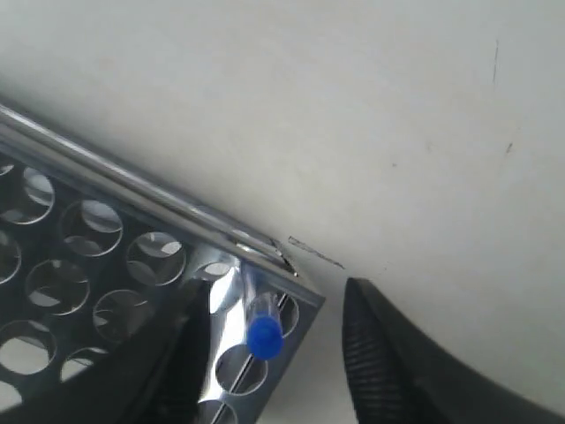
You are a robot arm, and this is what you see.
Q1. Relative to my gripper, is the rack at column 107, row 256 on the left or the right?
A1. Left for the rack at column 107, row 256.

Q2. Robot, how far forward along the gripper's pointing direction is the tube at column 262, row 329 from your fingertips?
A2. That'd be 0.02 m.

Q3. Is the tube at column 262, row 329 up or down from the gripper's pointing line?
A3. Move down.

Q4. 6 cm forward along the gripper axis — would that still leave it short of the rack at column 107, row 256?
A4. No.

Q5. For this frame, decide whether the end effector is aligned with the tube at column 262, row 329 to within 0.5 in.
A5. No.

